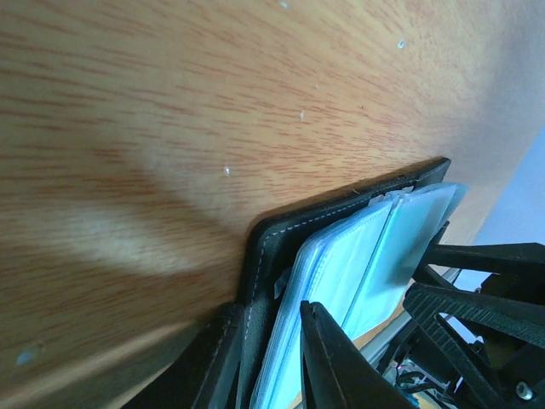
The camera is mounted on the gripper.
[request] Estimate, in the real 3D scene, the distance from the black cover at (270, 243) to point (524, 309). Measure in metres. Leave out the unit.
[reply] 0.132
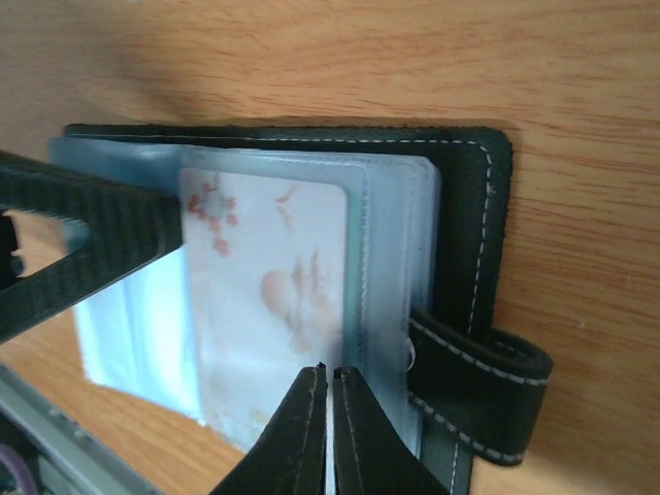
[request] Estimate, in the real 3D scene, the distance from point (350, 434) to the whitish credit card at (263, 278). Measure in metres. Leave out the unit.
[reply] 0.053
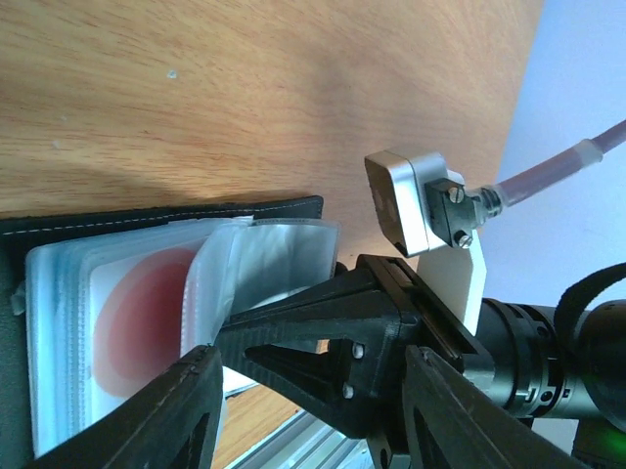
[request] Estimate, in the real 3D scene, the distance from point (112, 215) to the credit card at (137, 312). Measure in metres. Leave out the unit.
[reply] 0.032
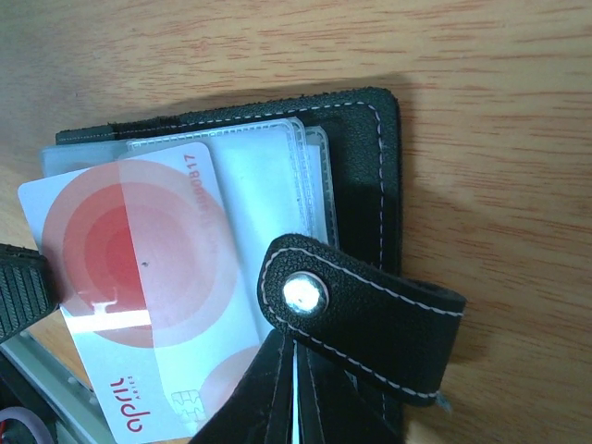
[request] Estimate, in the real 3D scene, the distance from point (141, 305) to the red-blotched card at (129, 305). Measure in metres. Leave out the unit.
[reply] 0.003
